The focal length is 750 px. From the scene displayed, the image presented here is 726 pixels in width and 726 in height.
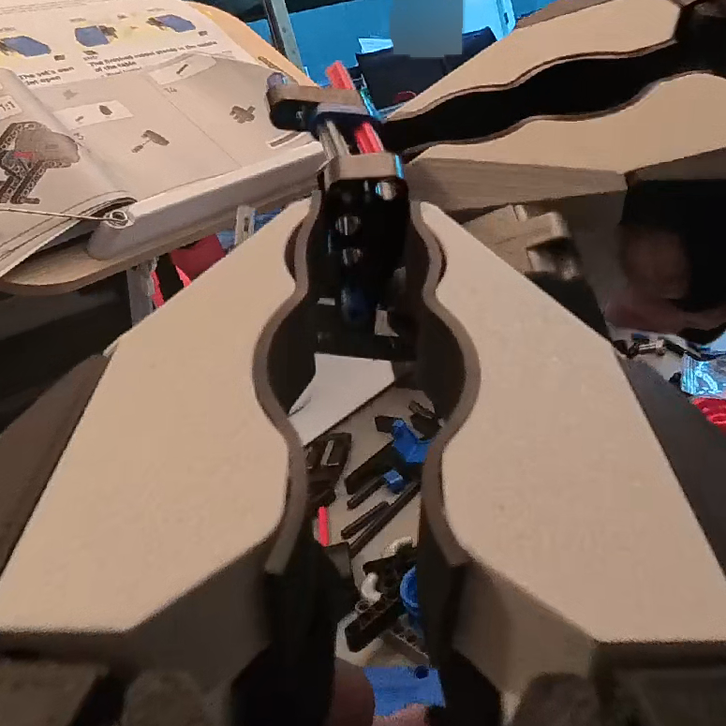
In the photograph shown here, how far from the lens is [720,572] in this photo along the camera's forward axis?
71mm

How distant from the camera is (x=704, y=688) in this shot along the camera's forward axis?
6.3 centimetres

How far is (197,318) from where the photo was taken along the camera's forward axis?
0.101 meters

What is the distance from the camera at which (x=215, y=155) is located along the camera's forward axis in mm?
504

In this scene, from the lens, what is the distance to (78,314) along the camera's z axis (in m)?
1.518

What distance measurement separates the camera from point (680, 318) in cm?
22.2
